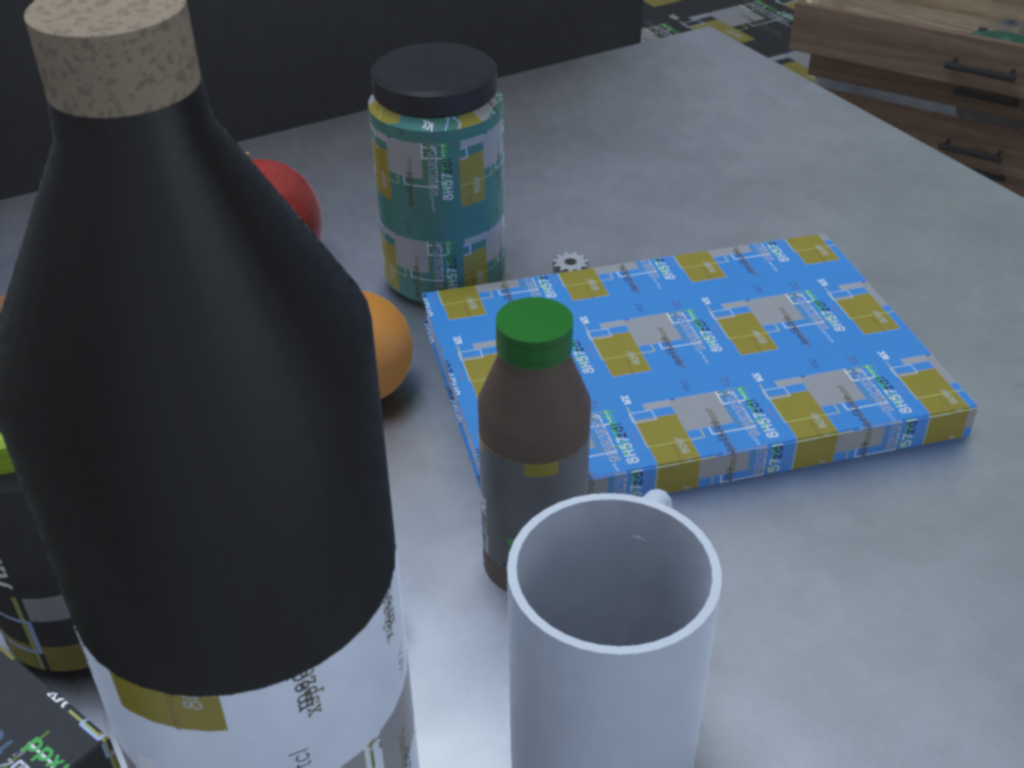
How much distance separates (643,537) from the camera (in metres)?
0.415

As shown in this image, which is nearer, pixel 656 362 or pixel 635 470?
pixel 635 470

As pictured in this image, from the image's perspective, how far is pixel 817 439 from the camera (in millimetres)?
564

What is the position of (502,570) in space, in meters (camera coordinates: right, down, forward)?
(-0.004, 0.081, 0.506)

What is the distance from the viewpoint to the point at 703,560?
0.392 metres

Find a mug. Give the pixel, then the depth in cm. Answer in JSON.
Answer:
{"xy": [609, 599], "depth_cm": 44.0}

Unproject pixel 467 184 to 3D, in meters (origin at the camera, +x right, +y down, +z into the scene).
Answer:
(-0.024, -0.109, 0.633)

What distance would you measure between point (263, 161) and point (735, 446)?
32.6 cm

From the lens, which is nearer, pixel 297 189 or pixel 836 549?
pixel 836 549

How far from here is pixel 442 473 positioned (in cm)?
57.3

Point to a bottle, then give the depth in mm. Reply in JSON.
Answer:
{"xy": [198, 422], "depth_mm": 237}

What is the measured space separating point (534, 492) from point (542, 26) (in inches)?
27.72

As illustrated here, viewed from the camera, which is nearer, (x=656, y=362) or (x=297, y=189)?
(x=656, y=362)

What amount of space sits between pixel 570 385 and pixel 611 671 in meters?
0.128

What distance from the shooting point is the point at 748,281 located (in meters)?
0.668

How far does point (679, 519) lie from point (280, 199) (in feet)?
0.654

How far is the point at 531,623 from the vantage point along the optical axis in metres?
0.366

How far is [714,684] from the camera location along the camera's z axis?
18.64 inches

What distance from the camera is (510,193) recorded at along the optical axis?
78.8 centimetres
